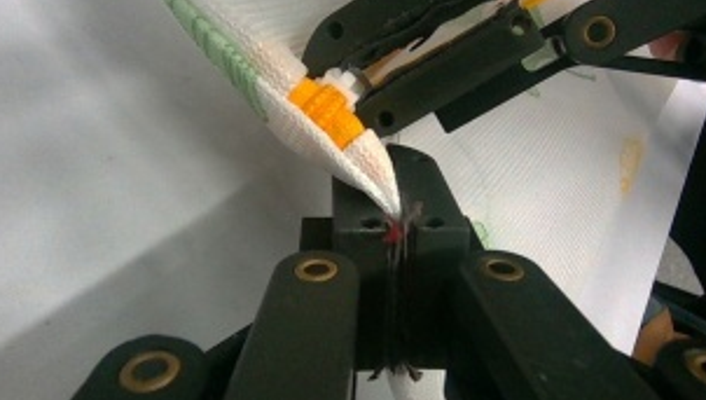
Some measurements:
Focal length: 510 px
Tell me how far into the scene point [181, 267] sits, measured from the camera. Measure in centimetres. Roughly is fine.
10 centimetres
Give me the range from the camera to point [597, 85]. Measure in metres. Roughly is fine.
0.25 metres
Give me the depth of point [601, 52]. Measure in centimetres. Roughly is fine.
9 centimetres
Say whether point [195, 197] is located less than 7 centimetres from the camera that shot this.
no
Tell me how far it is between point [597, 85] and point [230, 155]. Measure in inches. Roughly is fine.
8 inches
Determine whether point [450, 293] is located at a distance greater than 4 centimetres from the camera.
yes
